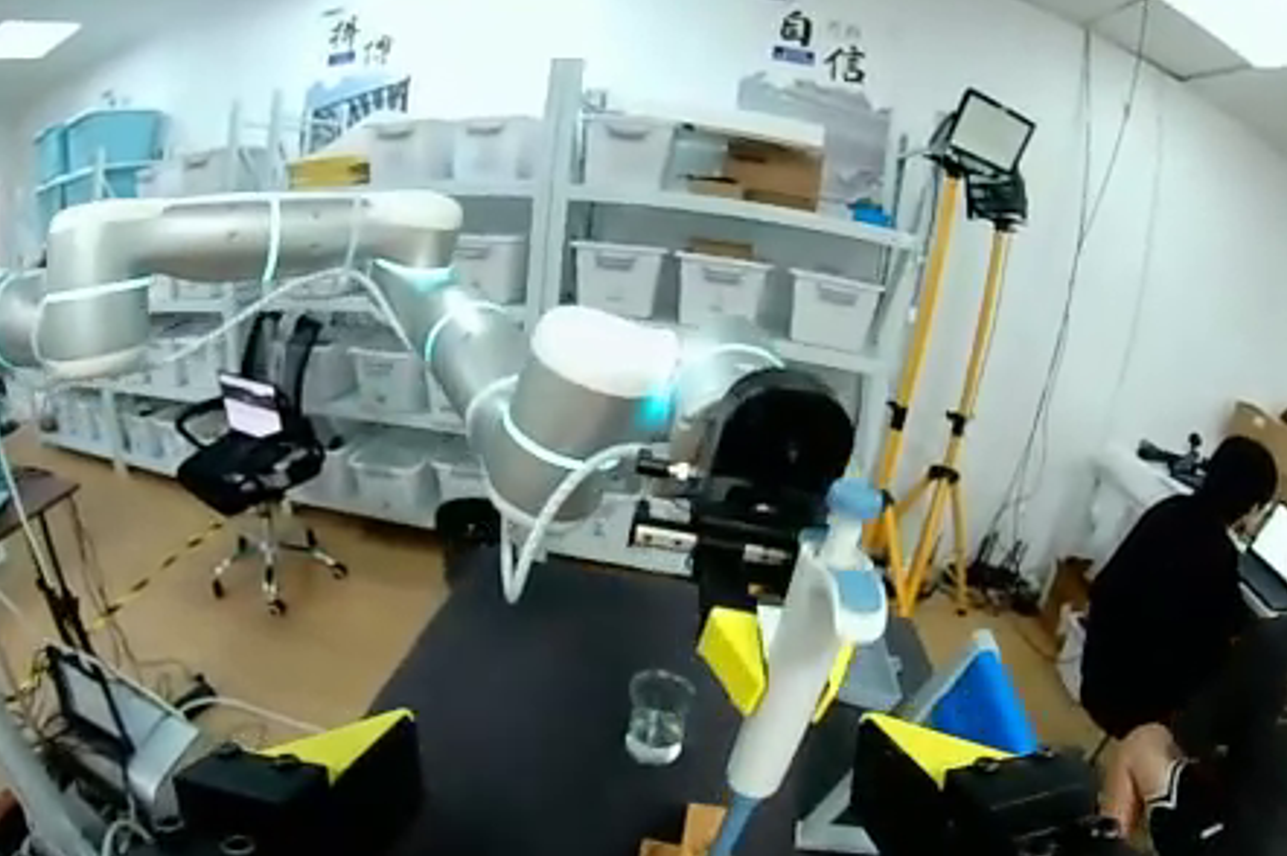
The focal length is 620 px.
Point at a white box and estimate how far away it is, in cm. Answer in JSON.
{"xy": [618, 275], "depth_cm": 182.5}
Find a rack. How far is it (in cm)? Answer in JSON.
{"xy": [566, 205], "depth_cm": 176.0}
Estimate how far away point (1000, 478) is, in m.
2.40
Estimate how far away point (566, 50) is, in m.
1.95
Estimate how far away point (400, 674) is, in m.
0.68
